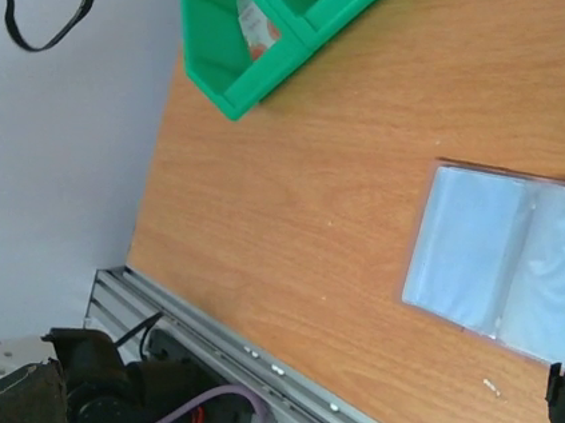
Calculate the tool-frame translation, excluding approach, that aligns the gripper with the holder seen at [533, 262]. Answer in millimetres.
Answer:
130 mm to the right, 87 mm down
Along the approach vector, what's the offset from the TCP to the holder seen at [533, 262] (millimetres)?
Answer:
185 mm
